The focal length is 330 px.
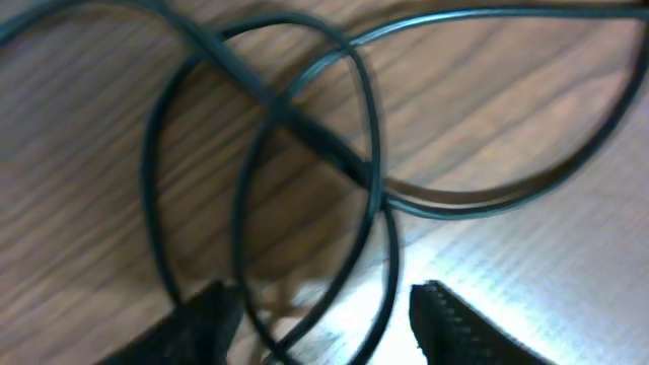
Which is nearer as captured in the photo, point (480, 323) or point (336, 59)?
point (480, 323)

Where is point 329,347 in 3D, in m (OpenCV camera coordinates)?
(0.001, 0.065, 0.130)

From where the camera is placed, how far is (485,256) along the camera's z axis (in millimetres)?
133

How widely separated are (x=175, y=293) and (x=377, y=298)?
0.078 m

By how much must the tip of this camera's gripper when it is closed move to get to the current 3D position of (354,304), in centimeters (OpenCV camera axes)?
(1.2, 1.5, 3.5)

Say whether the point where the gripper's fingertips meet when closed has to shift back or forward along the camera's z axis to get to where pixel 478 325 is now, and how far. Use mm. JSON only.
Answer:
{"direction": "back", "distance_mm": 25}

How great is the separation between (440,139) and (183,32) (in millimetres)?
106

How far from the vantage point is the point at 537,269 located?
0.135 meters

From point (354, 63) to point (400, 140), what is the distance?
0.035 m

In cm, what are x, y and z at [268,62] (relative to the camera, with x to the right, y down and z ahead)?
(-2.2, -4.6, 12.4)

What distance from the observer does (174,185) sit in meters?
0.124

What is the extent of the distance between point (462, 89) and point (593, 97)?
5.6 centimetres

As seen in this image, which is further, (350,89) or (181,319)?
(350,89)

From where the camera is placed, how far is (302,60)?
0.125 metres

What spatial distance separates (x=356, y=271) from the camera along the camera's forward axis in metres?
0.130

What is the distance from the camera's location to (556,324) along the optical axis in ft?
0.449

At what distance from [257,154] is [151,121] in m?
0.041

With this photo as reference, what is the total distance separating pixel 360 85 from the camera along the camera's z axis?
12.7 cm

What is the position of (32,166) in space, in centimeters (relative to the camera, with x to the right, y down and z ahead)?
(-10.8, -0.6, 12.0)

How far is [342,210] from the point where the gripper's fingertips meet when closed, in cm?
4.1

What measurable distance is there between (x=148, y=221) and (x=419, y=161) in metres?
0.106

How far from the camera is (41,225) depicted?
0.121 metres

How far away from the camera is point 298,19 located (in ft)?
0.405

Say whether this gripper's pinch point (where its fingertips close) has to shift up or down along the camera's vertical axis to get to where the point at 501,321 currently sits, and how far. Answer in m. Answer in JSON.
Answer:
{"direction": "down", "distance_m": 0.024}

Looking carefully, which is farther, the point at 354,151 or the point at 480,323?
the point at 354,151
